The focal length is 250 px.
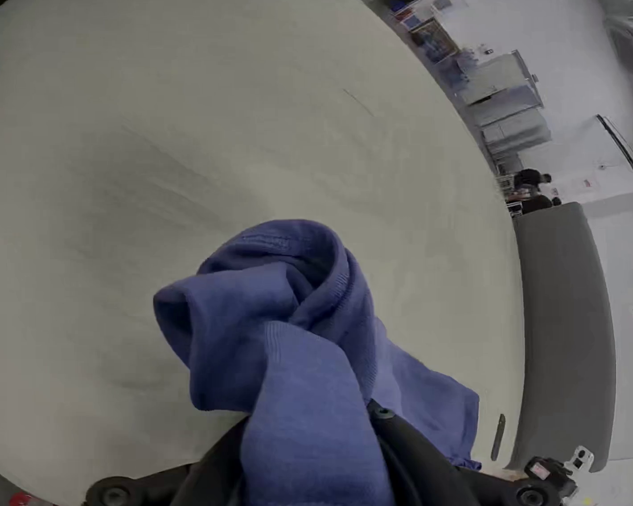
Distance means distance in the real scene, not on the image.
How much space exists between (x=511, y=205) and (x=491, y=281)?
15.176 ft

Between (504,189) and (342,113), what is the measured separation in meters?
5.89

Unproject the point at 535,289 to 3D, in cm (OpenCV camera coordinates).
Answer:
(114.5, 14.8, 99.3)

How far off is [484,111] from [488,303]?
25.131 feet

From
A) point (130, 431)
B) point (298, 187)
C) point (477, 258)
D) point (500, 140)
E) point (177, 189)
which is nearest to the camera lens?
point (130, 431)

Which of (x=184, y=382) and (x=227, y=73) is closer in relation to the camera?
(x=184, y=382)

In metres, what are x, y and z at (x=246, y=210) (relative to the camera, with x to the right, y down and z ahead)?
(-0.057, -0.036, 0.204)

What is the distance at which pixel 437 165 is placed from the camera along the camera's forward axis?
518 mm

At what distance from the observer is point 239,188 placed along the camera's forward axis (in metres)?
0.20

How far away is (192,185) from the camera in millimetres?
180

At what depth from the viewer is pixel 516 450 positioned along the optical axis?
628mm

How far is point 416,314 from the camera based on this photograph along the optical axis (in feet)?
1.06

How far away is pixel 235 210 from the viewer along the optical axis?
198mm

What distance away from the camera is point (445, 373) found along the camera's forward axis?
34.6cm

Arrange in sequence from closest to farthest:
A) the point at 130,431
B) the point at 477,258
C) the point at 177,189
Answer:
1. the point at 130,431
2. the point at 177,189
3. the point at 477,258

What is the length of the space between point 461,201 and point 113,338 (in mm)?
697

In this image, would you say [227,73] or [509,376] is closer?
[227,73]

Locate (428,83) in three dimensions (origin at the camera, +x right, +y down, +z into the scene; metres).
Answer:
(0.421, -0.676, 0.796)

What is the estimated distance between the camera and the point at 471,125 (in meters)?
4.64

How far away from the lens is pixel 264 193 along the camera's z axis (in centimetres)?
21.8

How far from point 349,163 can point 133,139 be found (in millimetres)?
238

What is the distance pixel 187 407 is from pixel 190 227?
0.13 metres

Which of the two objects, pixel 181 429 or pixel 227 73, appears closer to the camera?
pixel 181 429
